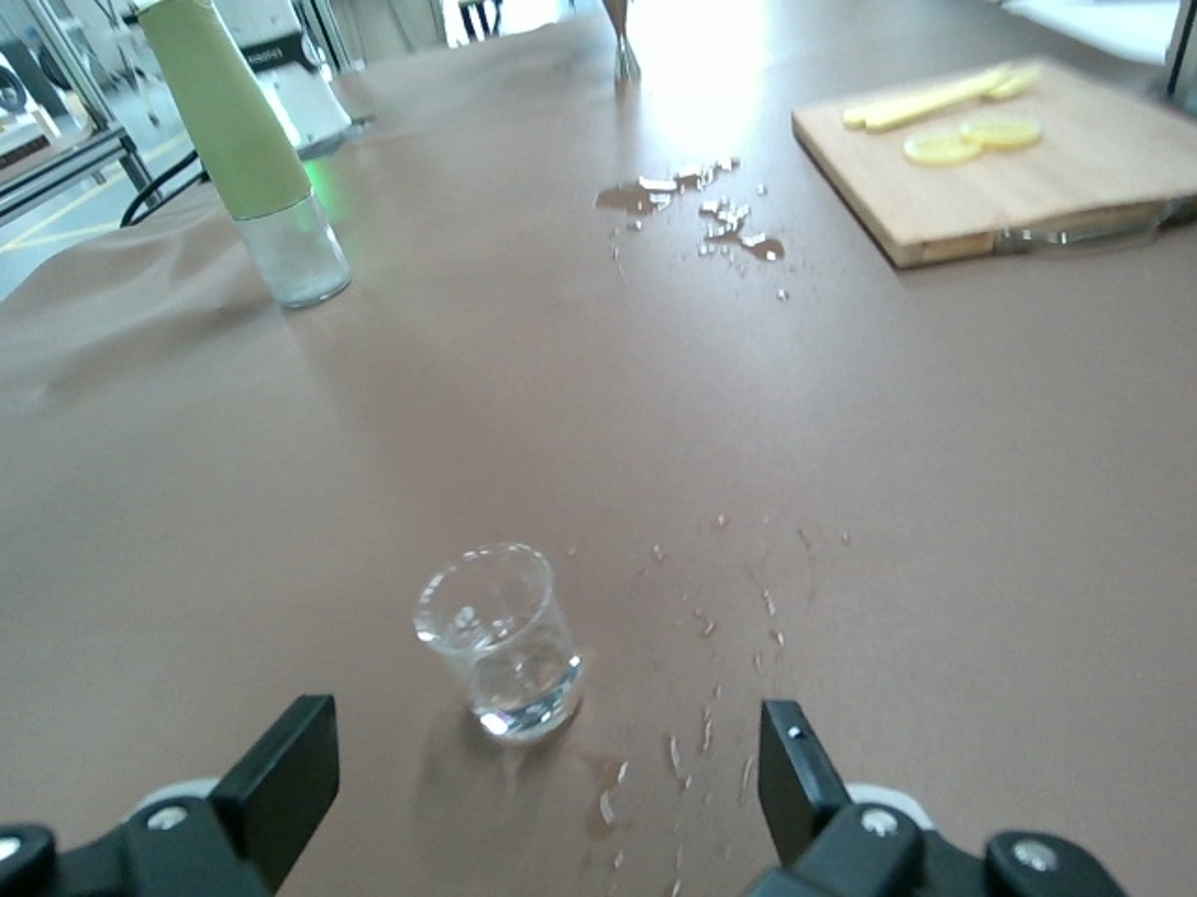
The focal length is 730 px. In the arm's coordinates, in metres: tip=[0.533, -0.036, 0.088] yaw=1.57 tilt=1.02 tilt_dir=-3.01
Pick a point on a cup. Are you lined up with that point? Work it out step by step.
Cup: pixel (520, 671)
Spot straight below the gripper: (634, 876)
Offset right in the image: about -0.030 m
Offset up in the image: about 0.055 m
Image right, in the arm's axes = (cos(yaw), sin(yaw)) = (cos(1.57), sin(1.57)) = (0.001, 1.000)
Image up, in the arm's axes = (-sin(yaw), cos(yaw)) = (-1.000, 0.001)
Move = offset right * image right + offset up * image up = -0.030 * (0.001, 1.000) + 0.055 * (-1.000, 0.001) = (-0.055, -0.030) m
Target = tip + move = (0.533, -0.036) + (-0.055, -0.030) = (0.478, -0.066) m
Length of the move = sqrt((-0.055)^2 + (-0.030)^2) = 0.063 m
Lined up (within 0.02 m)? 0.063 >= 0.02, so no
